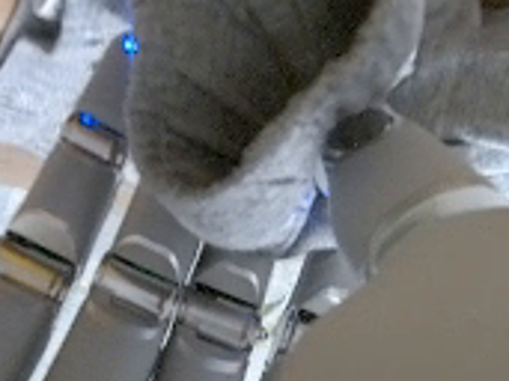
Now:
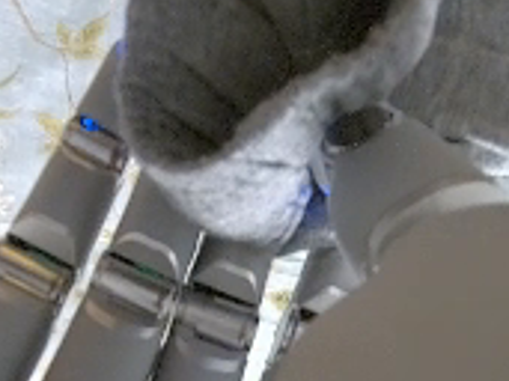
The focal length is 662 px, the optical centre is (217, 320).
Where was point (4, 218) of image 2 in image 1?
out of view
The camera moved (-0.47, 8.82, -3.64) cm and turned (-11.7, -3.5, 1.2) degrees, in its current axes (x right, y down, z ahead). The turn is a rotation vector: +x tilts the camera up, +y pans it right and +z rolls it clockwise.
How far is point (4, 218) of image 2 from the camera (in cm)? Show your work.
Match in image 1: out of view, so can't triangulate
Depth by eye: about 66.2 cm
